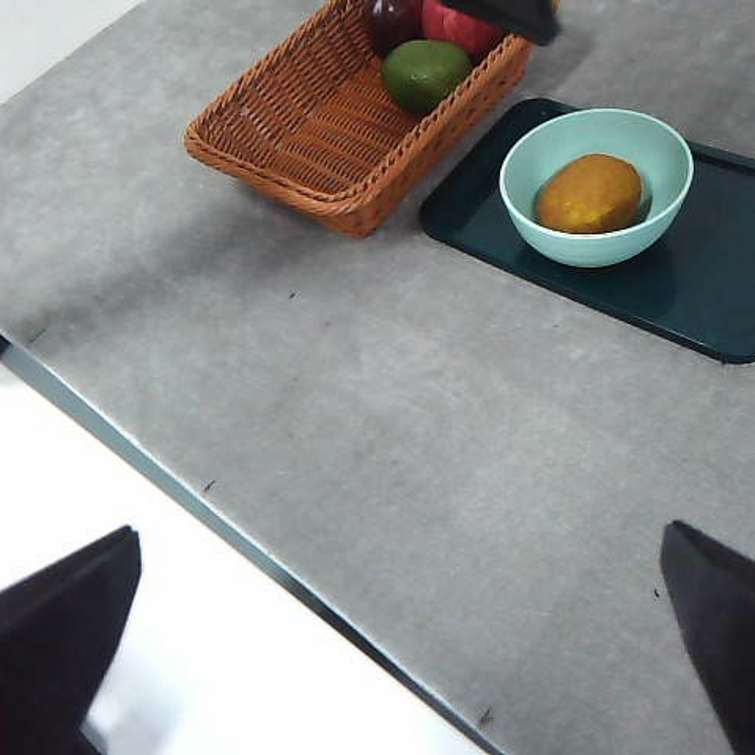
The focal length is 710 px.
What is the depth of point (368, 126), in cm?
60.5
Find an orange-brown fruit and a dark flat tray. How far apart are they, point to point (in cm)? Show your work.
Orange-brown fruit: at (589, 192), depth ~ 45.8 cm
Dark flat tray: at (743, 268), depth ~ 45.9 cm
Offset in the image plane ~ 11.0 cm
Depth offset = 45.9 - 45.8 = 0.1 cm
Distance = sqrt(offset in the image plane**2 + depth offset**2) = sqrt(11.0**2 + 0.1**2) = 11.0 cm
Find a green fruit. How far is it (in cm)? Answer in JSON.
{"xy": [425, 71], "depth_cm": 55.2}
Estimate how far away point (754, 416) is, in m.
0.406
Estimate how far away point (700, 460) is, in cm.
39.8
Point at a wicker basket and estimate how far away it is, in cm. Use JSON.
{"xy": [318, 136], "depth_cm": 61.2}
